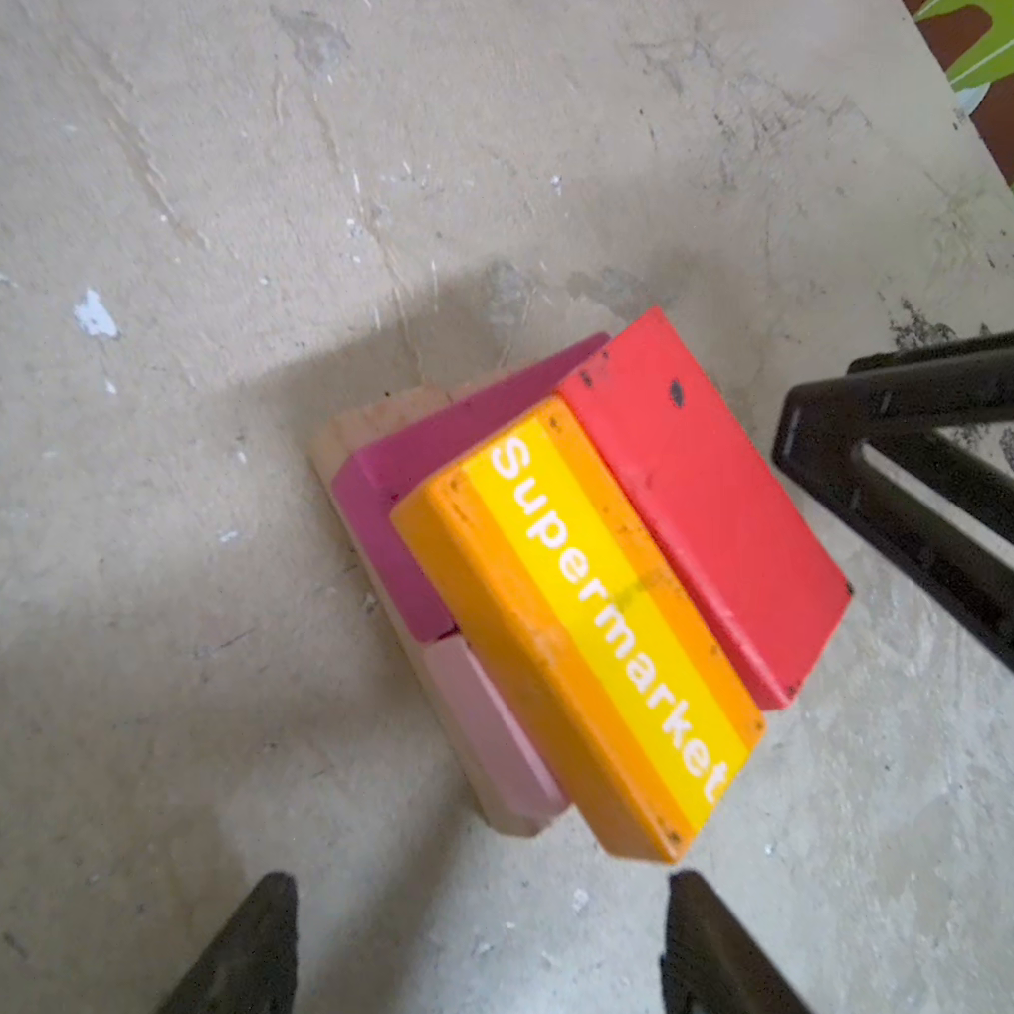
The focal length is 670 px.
**Tapping the pale pink block located at [497, 737] on its left side as the camera sees it: will that move the pale pink block located at [497, 737] away from the red block located at [768, 588]?**
no

**If the robot visits the orange block located at [522, 530] first and then the red block located at [768, 588], which way does it travel between them, left or right?**
right

